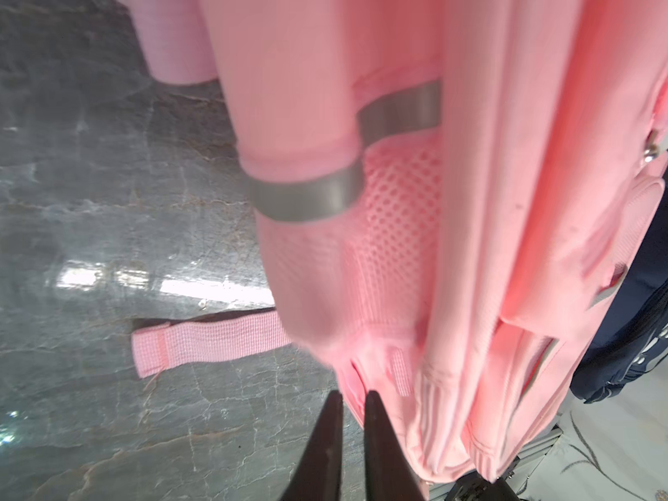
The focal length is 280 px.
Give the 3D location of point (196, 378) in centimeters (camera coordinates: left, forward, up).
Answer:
(7.7, 16.4, -6.8)

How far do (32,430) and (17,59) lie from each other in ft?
0.486

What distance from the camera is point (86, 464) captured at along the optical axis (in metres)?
0.158

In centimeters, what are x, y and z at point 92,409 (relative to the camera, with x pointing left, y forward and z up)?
(11.9, 14.7, -7.4)

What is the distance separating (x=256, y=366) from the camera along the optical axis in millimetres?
179

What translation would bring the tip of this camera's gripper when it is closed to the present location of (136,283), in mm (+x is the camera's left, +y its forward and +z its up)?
(93, 34, 36)

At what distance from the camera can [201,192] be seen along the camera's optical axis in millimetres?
124

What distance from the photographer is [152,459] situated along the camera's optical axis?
17.6cm

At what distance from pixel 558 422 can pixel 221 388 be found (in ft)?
2.832

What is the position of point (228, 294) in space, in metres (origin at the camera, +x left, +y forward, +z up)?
(0.054, 0.150, -0.021)

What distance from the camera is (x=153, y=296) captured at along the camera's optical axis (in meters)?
0.135

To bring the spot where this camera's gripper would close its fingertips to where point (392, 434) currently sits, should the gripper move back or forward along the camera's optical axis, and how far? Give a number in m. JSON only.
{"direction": "back", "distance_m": 0.023}

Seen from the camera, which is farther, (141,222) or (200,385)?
(200,385)

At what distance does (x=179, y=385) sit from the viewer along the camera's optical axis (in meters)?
0.161

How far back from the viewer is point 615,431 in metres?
0.590

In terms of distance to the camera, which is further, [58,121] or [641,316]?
[641,316]

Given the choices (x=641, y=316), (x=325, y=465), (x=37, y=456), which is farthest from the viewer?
(x=641, y=316)

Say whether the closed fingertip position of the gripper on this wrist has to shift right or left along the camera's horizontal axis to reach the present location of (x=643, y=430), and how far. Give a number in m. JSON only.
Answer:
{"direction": "right", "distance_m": 0.646}

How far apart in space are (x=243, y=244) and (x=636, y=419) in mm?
880

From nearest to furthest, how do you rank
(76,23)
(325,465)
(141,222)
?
(325,465) → (76,23) → (141,222)

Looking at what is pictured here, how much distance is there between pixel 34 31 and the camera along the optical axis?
0.288ft

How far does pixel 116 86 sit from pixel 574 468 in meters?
1.011

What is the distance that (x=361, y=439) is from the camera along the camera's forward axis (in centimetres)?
27.1

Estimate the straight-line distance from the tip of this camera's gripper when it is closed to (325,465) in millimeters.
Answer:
32

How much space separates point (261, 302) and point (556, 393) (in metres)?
0.245

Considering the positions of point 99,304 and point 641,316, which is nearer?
point 99,304

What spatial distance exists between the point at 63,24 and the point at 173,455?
206mm
